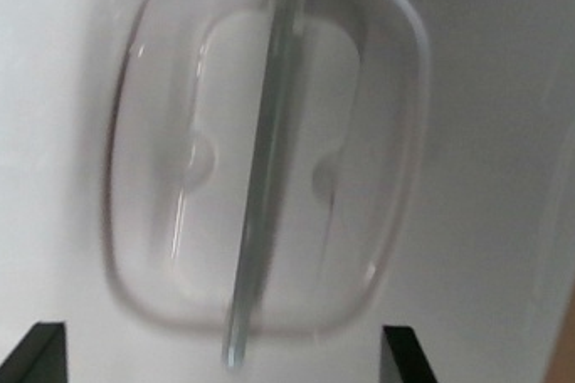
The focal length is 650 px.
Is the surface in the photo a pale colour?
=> Yes, it's whitish grey
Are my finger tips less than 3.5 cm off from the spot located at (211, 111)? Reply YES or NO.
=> NO.
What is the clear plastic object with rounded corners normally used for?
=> Holding or covering things
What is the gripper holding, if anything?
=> Nothing
